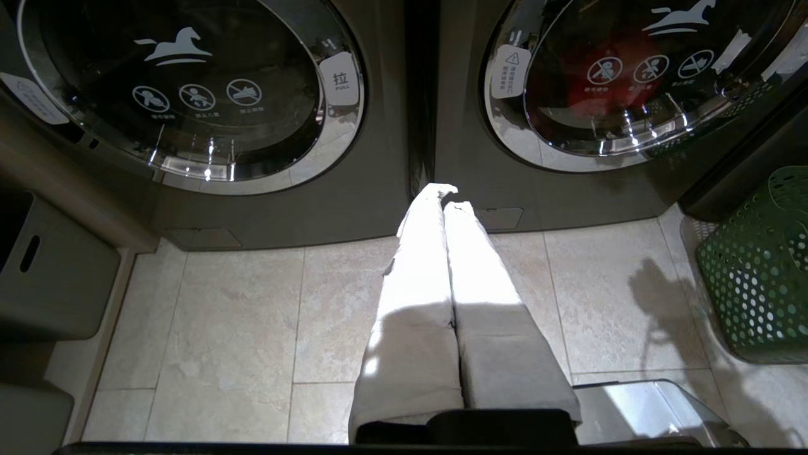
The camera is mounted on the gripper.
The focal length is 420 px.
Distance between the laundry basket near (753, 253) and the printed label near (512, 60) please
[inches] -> 28 in
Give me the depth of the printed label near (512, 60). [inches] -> 25 in
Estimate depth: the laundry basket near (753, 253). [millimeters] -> 893 mm
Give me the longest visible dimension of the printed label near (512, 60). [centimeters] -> 9 cm
